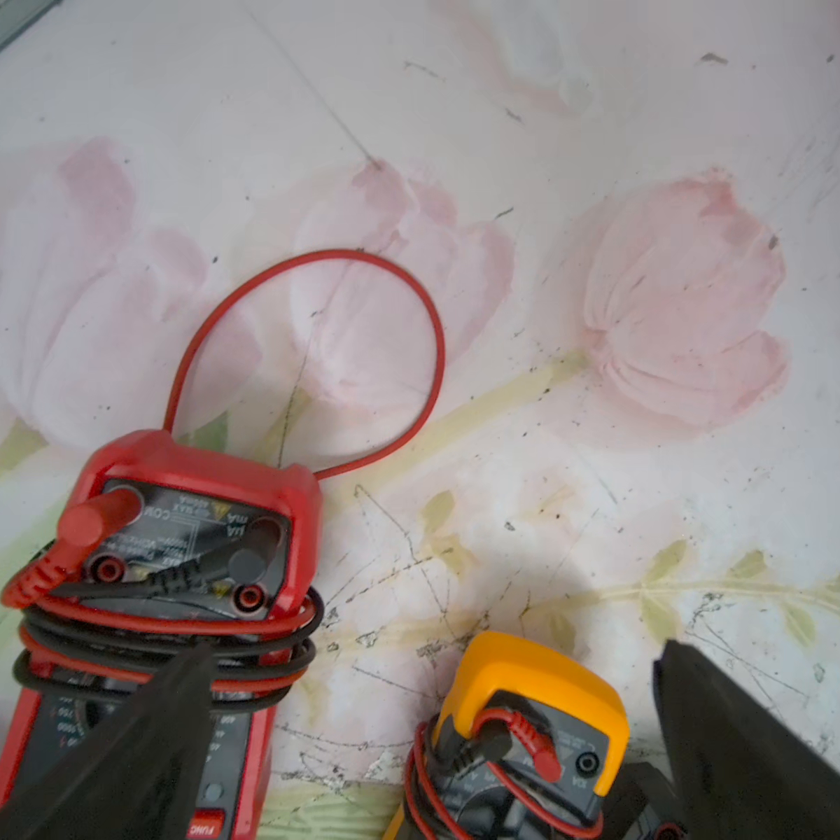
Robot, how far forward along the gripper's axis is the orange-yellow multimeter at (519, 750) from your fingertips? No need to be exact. ~0.04 meters
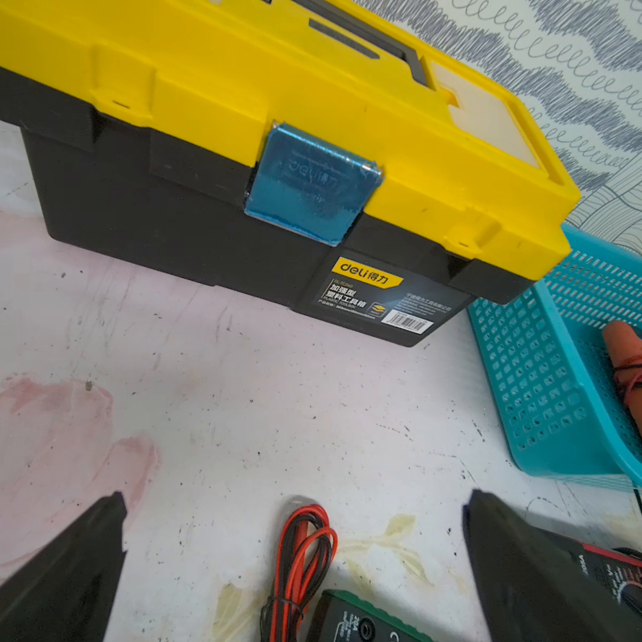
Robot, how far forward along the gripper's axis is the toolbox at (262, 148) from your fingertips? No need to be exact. ~0.15 meters
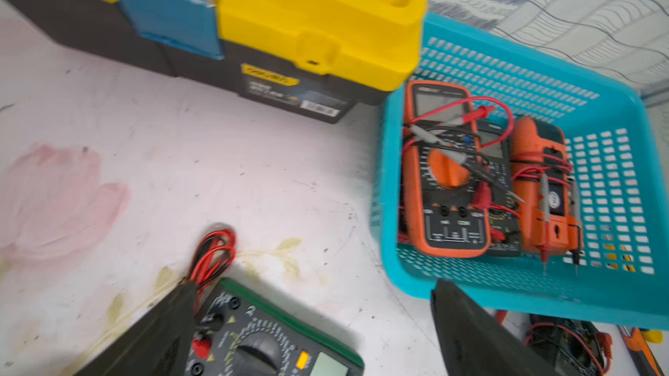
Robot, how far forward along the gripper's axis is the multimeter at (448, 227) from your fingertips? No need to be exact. ~0.12 meters
